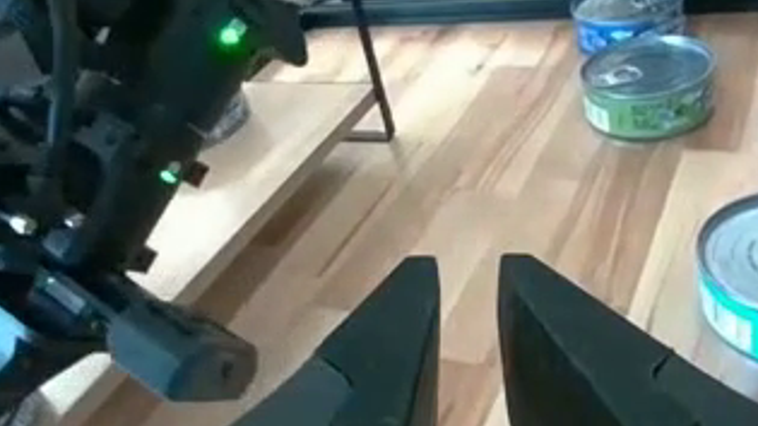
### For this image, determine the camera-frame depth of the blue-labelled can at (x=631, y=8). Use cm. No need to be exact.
approximately 59 centimetres

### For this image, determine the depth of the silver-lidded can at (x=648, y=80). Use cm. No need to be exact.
approximately 49 centimetres

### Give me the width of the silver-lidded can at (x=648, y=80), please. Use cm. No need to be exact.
approximately 8 centimetres

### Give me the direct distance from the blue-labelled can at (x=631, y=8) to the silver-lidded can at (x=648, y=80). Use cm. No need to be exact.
approximately 12 centimetres

